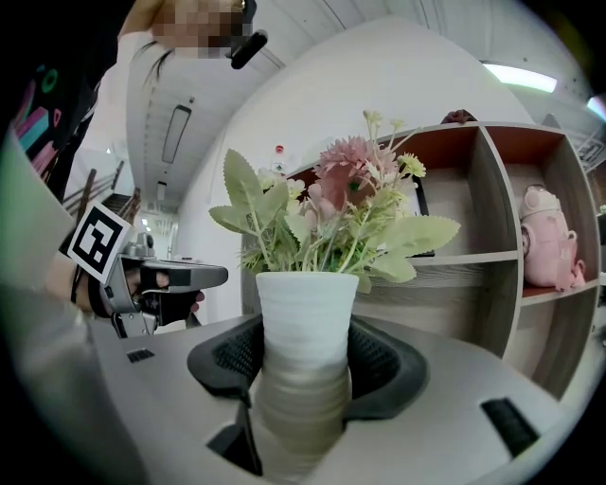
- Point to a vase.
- (306,322)
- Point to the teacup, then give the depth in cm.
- not found
